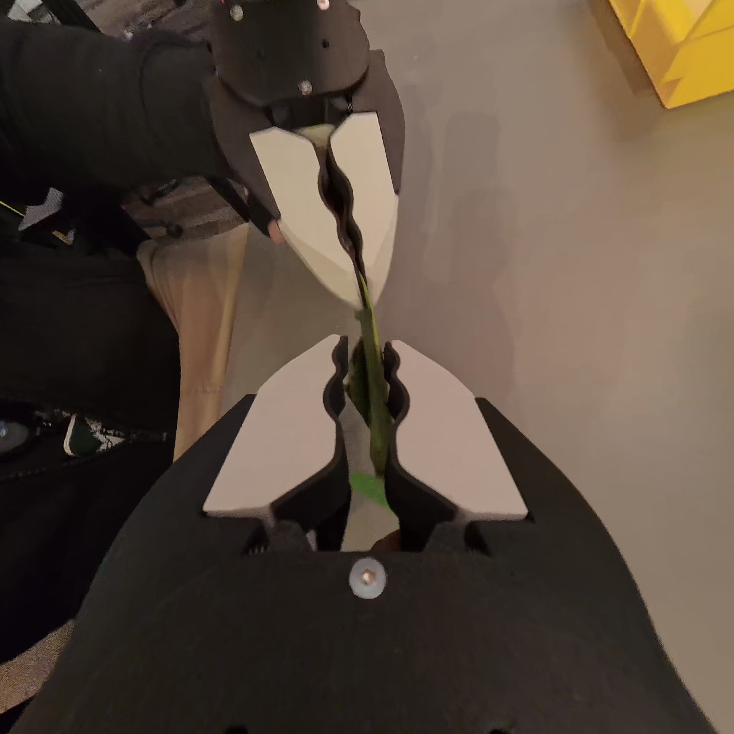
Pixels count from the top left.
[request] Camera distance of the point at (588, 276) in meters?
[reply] 0.219 m
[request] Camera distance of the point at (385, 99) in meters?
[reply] 0.152 m
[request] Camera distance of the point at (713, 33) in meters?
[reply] 0.192 m
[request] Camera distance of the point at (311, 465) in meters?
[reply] 0.072 m
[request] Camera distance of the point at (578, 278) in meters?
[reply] 0.221 m
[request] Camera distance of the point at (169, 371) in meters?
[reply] 0.300 m
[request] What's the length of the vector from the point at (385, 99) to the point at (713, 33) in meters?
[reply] 0.224 m
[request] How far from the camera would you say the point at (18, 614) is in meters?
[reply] 0.205 m
